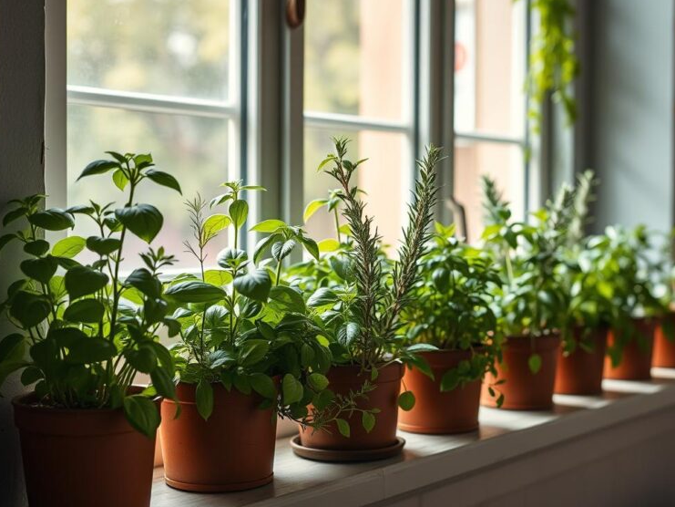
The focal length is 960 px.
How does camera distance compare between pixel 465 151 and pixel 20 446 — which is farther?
pixel 465 151

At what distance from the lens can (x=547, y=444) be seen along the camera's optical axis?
5.82 feet

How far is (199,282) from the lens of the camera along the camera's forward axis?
125 centimetres

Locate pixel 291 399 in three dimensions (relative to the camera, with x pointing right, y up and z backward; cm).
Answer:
(-6, -20, -129)

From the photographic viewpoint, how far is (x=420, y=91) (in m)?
2.13

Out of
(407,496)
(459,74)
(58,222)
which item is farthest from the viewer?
(459,74)

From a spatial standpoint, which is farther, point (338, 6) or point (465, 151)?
point (465, 151)

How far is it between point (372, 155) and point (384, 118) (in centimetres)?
10

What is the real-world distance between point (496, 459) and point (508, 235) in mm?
401

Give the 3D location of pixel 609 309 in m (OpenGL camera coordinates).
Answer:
(0.58, -0.12, -2.03)

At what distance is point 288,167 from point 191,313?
521mm

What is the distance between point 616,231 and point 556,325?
1.80 feet

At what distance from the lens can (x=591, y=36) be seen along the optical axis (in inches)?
107

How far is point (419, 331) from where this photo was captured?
5.32ft

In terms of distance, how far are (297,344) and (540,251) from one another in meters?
0.72

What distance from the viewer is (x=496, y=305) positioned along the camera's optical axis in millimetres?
1867

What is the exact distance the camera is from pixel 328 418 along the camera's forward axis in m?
1.44

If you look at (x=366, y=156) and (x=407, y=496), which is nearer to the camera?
(x=407, y=496)

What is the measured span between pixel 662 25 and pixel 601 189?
18.6 inches

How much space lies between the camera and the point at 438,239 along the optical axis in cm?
163

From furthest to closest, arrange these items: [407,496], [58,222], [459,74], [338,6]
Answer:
[459,74], [338,6], [407,496], [58,222]

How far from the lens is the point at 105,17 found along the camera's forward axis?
1.53 m

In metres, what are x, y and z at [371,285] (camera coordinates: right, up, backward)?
(0.05, -0.05, -1.43)
